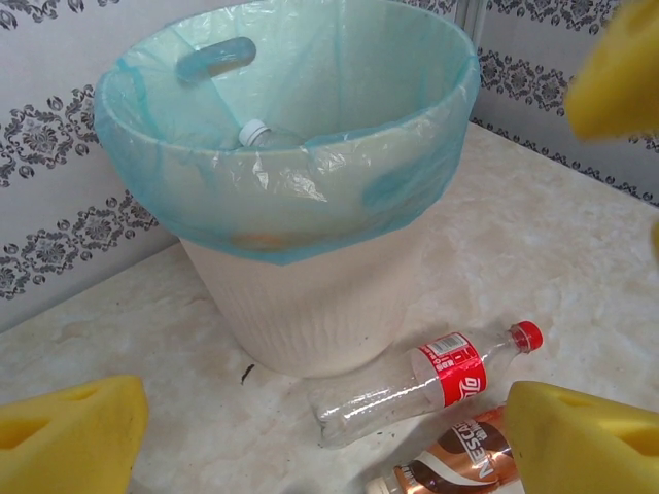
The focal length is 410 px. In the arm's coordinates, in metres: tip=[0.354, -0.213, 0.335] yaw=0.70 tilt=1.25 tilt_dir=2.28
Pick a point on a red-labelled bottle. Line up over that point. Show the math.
Red-labelled bottle: at (434, 378)
Going straight down, the gripper lands: below the image
Gap right in the image ≈ 0.090 m
Gap up in the image ≈ 0.139 m
Image right, in the arm's axes = (cos(yaw), sin(yaw)) = (cos(0.70), sin(0.70)) = (0.765, 0.644)
Image up, in the arm's axes = (-sin(yaw), cos(yaw)) = (-0.644, 0.765)
Move = gap right × image right + gap up × image up = 0.090 × (0.765, 0.644) + 0.139 × (-0.644, 0.765) = (-0.021, 0.164) m
Target = tip + move = (0.354, -0.213) + (-0.021, 0.164) = (0.333, -0.049) m
Distance to move = √((-0.021)² + 0.164²) = 0.165 m
Lined up before the move (within 0.02 m)? 0.165 ≥ 0.02, so no
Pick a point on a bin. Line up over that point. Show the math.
Bin: at (310, 297)
Going straight down, the gripper lands: below the image
Gap right in the image ≈ -0.017 m
Gap up in the image ≈ 0.153 m
Image right, in the arm's axes = (cos(yaw), sin(yaw)) = (cos(0.70), sin(0.70)) = (0.765, 0.644)
Image up, in the arm's axes = (-sin(yaw), cos(yaw)) = (-0.644, 0.765)
Move = gap right × image right + gap up × image up = -0.017 × (0.765, 0.644) + 0.153 × (-0.644, 0.765) = (-0.112, 0.106) m
Target = tip + move = (0.354, -0.213) + (-0.112, 0.106) = (0.242, -0.107) m
Distance to move = √((-0.112)² + 0.106²) = 0.154 m
Lined up before the move (within 0.02 m)? 0.154 ≥ 0.02, so no
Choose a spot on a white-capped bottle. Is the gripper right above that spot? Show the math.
White-capped bottle: at (257, 131)
Going straight down, the gripper lands: below the image
Gap right in the image ≈ -0.079 m
Gap up in the image ≈ 0.364 m
Image right, in the arm's axes = (cos(yaw), sin(yaw)) = (cos(0.70), sin(0.70)) = (0.765, 0.644)
Image up, in the arm's axes = (-sin(yaw), cos(yaw)) = (-0.644, 0.765)
Move = gap right × image right + gap up × image up = -0.079 × (0.765, 0.644) + 0.364 × (-0.644, 0.765) = (-0.295, 0.228) m
Target = tip + move = (0.354, -0.213) + (-0.295, 0.228) = (0.059, 0.015) m
Distance to move = √((-0.295)² + 0.228²) = 0.373 m
Lined up (within 0.02 m)? 0.373 ≥ 0.02, so no
